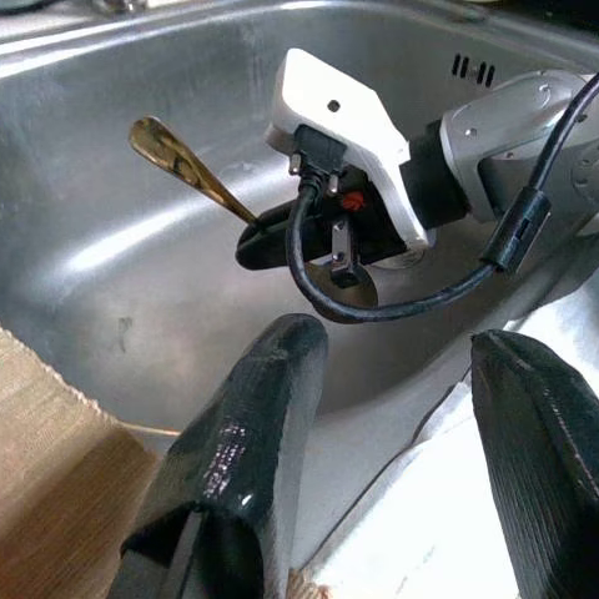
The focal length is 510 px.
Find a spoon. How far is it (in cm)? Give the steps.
Pixel: (187, 164)
Opposite edges: (133, 125), (254, 221)
Apparent span = √((254 − 133)² + (221 − 125)²) = 154 px
Real span ≈ 8.2 cm
Distance from the camera = focal length × real span ÷ apparent span = 510 × 8.2 ÷ 154 = 27.2 cm
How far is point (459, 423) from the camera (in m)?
0.159
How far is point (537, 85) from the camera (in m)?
0.223
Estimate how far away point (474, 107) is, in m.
0.236
